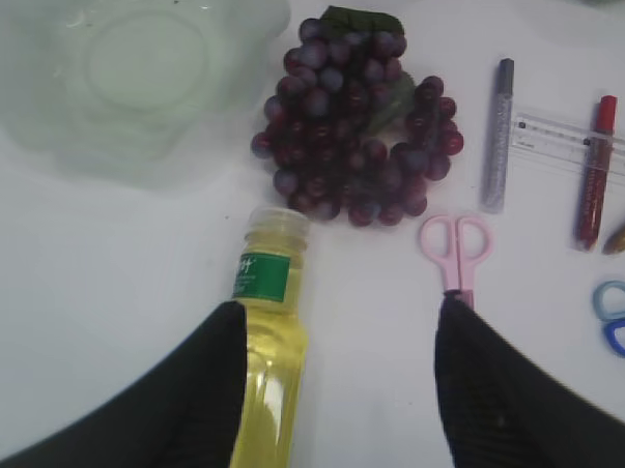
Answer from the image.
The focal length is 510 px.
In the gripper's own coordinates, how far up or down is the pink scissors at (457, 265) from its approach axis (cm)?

Move 9.8 centimeters down.

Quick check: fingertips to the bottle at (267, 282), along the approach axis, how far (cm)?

Close to 16.0 centimeters.

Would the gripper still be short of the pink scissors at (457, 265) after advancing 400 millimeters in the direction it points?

Nope.

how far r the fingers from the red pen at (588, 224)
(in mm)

311 millimeters away.

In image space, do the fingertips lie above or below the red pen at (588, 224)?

In the image, the fingertips are below the red pen at (588, 224).

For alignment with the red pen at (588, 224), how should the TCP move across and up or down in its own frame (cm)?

You'd move 18.1 centimeters right and 7.5 centimeters down.

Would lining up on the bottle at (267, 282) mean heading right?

Nope.

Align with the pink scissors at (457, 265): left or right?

Pretty sure it's right.

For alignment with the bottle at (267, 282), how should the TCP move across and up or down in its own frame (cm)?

Move 4.1 centimeters left and 7.7 centimeters down.

